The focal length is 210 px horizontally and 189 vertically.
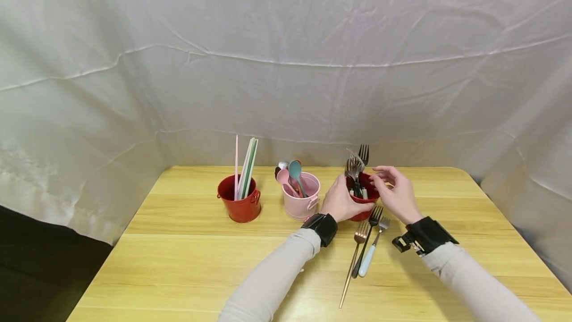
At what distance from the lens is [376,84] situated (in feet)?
1.555

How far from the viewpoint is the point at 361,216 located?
1.865 feet

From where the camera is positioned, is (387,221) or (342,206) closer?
(342,206)

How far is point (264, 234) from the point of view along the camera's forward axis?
0.546 m

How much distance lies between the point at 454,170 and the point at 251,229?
2.209 ft

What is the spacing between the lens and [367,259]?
1.611 ft

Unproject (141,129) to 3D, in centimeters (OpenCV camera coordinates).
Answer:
(-37.4, -9.0, 55.3)

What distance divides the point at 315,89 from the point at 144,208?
594 mm

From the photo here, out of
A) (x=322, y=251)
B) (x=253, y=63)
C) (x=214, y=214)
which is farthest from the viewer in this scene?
(x=214, y=214)

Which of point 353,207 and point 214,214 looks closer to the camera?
point 353,207

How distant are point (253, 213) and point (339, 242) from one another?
234 millimetres

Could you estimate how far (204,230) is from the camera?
0.560 m

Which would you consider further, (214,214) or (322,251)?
(214,214)

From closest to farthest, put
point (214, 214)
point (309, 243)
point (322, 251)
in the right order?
point (309, 243) → point (322, 251) → point (214, 214)

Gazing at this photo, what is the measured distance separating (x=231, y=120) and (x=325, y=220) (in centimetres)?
36.3

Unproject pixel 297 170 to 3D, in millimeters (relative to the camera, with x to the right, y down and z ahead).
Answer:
(33, 26, 548)

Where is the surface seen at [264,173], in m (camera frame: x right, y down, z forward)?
(-0.068, 0.045, 0.713)

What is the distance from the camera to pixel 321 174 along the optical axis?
0.724 m

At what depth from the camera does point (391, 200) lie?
0.429m

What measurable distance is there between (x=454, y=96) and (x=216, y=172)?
70.2 cm

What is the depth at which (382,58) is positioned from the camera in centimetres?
43.3

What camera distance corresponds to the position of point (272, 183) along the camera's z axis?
0.673 meters

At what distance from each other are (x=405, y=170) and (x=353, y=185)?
27.0cm
